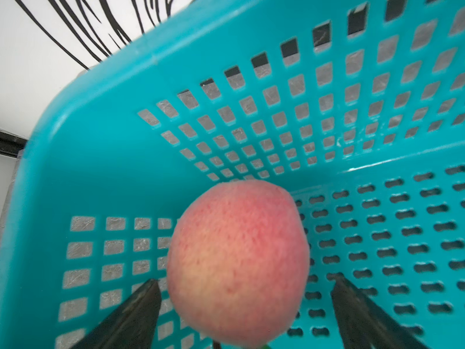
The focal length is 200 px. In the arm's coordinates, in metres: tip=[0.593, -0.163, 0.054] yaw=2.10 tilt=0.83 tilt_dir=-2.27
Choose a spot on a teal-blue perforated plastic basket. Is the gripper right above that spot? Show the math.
Teal-blue perforated plastic basket: at (95, 157)
Going straight down, the gripper lands at: (265, 274)
Error right in the image ~ -0.057 m
Error up in the image ~ 0.054 m
Image right, in the arm's axes = (cos(yaw), sin(yaw)) = (cos(2.10), sin(2.10)) = (-0.505, 0.863)
Image up, in the arm's axes = (-sin(yaw), cos(yaw)) = (-0.863, -0.505)
Move = error right * image right + error up * image up = -0.057 * (-0.505, 0.863) + 0.054 * (-0.863, -0.505) = (-0.018, -0.076) m
New position = tip + move = (0.593, -0.163) + (-0.018, -0.076) = (0.575, -0.239) m
Distance to move = sqrt((-0.018)**2 + (-0.076)**2) = 0.078 m
Lined up (within 0.02 m)? 0.078 >= 0.02, so no
